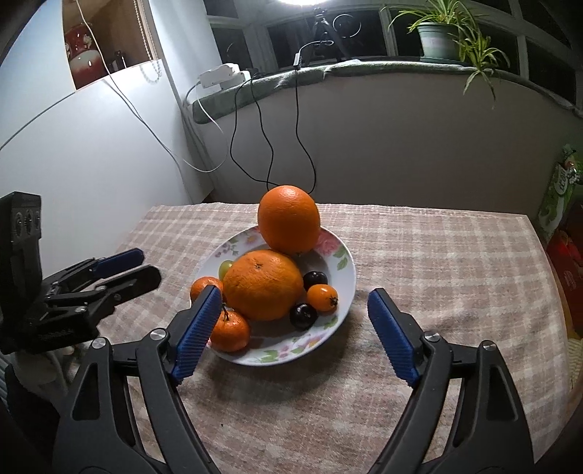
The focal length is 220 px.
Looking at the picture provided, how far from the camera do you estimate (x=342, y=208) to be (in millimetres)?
335

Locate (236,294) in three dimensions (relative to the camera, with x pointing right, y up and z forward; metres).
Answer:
(-0.049, -0.055, 0.186)

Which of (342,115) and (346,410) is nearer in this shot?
(346,410)

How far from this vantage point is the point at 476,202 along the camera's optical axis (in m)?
0.50

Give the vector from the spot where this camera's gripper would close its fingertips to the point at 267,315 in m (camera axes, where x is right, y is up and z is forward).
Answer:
(-0.024, -0.038, 0.057)

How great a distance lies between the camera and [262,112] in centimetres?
52.5

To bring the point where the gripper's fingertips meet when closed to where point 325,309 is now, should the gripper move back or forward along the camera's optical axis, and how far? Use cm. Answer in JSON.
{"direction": "forward", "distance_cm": 5.5}

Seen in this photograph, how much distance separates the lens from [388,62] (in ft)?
1.20

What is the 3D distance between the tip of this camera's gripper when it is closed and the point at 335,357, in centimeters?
10.0

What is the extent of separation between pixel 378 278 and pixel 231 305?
154 mm

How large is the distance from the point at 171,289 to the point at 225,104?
0.50 meters

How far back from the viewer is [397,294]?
0.21 metres

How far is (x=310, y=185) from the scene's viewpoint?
2.176ft

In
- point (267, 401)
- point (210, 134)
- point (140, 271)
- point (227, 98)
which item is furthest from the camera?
point (210, 134)

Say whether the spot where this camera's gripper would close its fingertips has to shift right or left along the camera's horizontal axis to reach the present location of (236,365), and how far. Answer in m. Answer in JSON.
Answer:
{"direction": "left", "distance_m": 0.057}

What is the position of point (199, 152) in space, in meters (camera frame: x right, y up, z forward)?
(-0.320, 0.268, 0.694)

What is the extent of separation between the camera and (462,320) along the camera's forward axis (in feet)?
0.53

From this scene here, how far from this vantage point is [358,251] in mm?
265

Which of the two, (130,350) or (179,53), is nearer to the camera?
(130,350)

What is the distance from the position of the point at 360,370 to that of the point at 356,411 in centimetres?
3.9

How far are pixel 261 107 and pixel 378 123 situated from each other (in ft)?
0.98

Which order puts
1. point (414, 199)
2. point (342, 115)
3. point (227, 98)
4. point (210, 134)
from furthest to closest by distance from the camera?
point (210, 134) > point (414, 199) > point (227, 98) > point (342, 115)

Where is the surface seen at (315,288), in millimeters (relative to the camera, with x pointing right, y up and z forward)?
(19, -51, 192)

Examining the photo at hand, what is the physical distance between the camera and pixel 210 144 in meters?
0.66

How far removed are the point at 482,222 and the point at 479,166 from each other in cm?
34.3

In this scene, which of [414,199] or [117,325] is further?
[414,199]

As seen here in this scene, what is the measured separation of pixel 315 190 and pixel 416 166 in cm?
30.6
